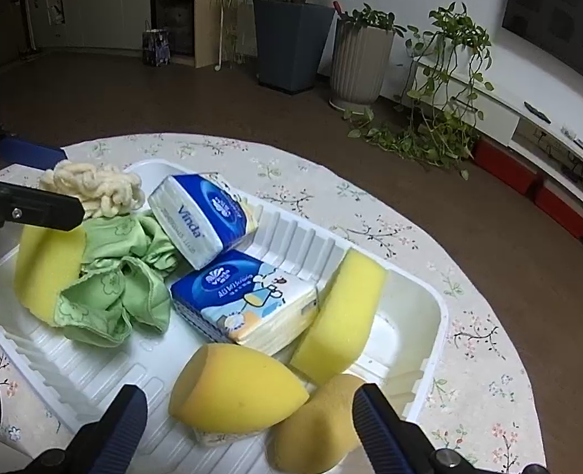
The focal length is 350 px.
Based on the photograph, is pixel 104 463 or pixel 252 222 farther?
pixel 252 222

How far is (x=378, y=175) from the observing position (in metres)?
1.275

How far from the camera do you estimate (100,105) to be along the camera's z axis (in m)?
1.606

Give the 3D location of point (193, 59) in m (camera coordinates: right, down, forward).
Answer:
(-0.619, -1.260, 2.094)

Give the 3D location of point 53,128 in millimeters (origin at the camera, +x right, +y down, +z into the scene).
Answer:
(-1185, -631, 1414)

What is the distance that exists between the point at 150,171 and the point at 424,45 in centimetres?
156.6

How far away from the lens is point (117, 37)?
7.724 ft

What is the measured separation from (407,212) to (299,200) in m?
0.917

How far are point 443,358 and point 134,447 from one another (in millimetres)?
200

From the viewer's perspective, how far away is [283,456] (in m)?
0.135

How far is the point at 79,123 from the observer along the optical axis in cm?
144.6

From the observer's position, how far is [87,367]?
165mm

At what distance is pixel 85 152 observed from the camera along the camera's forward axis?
0.337m

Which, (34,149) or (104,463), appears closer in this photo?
(104,463)

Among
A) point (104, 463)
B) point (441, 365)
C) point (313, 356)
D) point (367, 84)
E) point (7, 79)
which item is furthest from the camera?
point (7, 79)

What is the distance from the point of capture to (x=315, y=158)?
4.282ft

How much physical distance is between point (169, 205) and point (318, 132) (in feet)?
4.527

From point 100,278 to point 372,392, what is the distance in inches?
5.36

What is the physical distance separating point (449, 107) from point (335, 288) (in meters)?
1.478

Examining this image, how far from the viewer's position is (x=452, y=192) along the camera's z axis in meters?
1.296

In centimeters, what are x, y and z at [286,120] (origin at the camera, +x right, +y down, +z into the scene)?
(-1.3, -54.1, 152.9)

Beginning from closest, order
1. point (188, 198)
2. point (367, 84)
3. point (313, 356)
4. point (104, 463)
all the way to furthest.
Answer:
point (104, 463)
point (313, 356)
point (188, 198)
point (367, 84)

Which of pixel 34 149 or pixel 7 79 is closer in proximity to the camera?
pixel 34 149
